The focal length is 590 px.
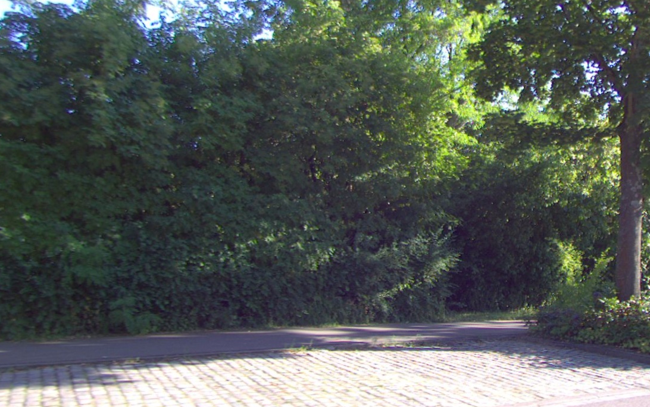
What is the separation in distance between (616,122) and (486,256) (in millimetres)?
7129

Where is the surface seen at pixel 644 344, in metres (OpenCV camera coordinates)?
(5.39, 2.25, 9.27)

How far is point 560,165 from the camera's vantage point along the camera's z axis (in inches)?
698

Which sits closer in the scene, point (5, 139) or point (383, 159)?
point (5, 139)

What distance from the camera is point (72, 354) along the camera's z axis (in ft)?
29.4

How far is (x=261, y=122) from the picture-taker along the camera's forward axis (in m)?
13.0

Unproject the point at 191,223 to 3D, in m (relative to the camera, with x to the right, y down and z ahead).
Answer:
(-2.63, 0.41, 11.99)

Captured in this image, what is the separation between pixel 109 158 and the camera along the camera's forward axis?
35.9 ft

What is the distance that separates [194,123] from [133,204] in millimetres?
1941

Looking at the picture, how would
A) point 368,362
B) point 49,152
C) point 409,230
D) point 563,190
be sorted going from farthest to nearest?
point 563,190
point 409,230
point 49,152
point 368,362

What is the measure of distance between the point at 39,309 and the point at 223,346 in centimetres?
347

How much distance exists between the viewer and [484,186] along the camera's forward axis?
17.9 meters

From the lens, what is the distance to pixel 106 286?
11471 mm

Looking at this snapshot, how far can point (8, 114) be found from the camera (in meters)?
10.5

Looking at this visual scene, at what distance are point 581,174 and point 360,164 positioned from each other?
1027 centimetres

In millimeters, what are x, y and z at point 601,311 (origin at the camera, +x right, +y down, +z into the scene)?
(5054, 1884, 10181)

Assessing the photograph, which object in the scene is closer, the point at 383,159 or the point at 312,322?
the point at 312,322

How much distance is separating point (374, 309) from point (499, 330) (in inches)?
118

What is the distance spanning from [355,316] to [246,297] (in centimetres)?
267

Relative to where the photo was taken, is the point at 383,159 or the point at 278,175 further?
the point at 383,159

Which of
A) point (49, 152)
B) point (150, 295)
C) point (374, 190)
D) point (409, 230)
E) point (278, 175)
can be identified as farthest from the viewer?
point (409, 230)

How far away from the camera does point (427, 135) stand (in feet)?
50.1

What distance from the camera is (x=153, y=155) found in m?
11.3
